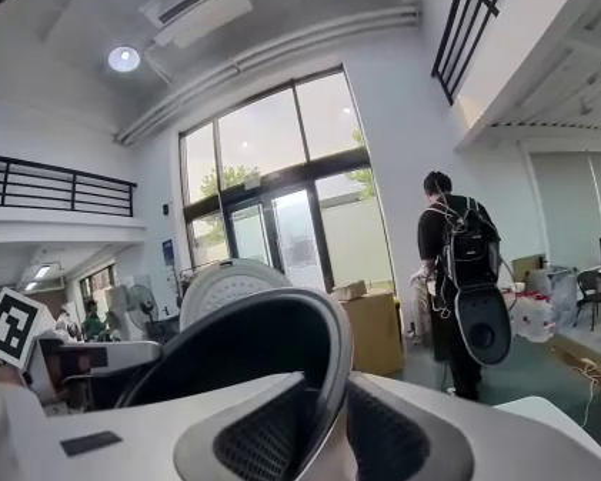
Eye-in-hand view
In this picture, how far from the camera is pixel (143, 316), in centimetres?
311.6

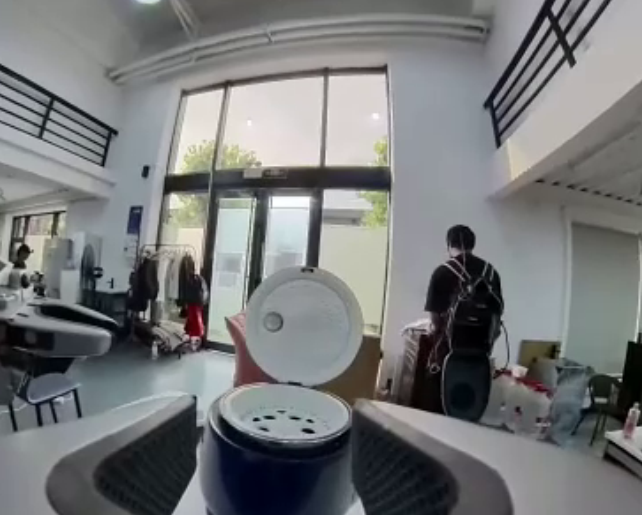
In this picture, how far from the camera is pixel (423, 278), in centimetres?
306.6

